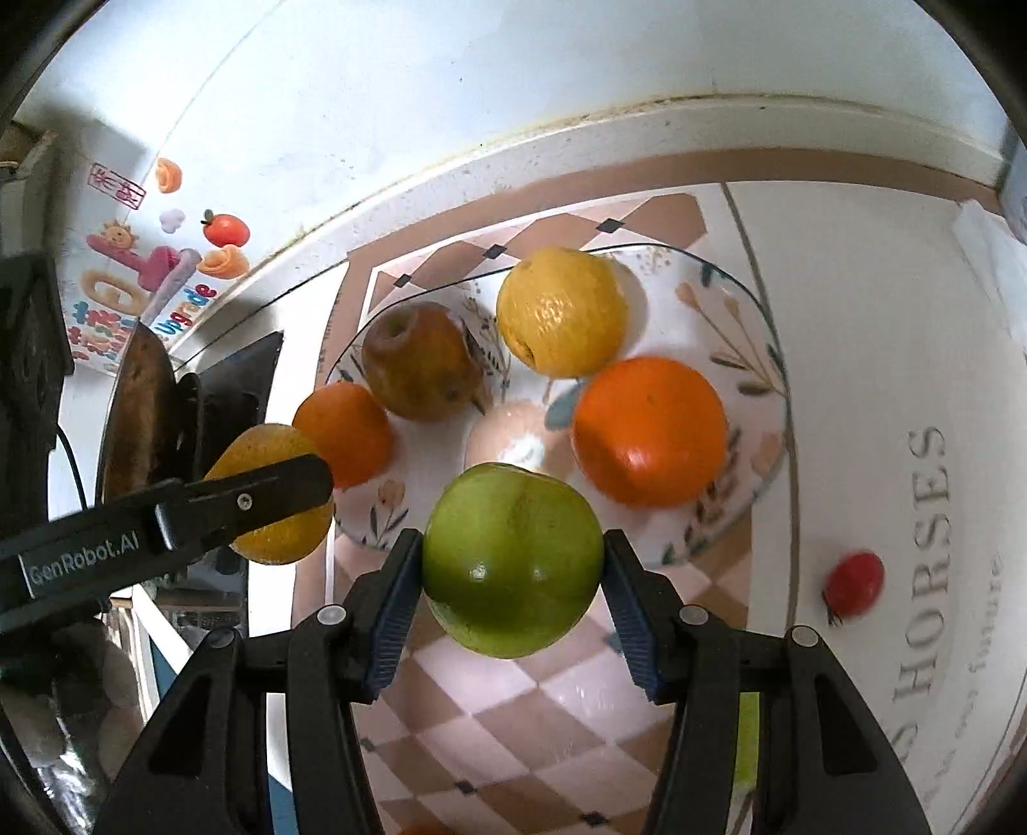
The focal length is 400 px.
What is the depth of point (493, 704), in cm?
18.4
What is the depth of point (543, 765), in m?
0.16
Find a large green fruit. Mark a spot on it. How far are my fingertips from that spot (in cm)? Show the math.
Where the fingertips would meet: pixel (513, 547), depth ≈ 12.9 cm
Large green fruit: pixel (511, 540), depth ≈ 9.2 cm
Ahead = object depth - fingertip depth = 9.2 - 12.9 = -3.7 cm
Right of the fingertips ≈ -0.1 cm
Down from the fingertips ≈ -1.2 cm
Total distance = √(ahead² + right² + down²) = √((-3.7)² + (-0.1)² + (-1.2)²) = 3.9 cm
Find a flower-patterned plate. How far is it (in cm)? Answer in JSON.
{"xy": [693, 314], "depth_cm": 17.4}
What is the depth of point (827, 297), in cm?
15.4
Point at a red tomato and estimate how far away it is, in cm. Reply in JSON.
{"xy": [223, 230], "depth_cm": 28.6}
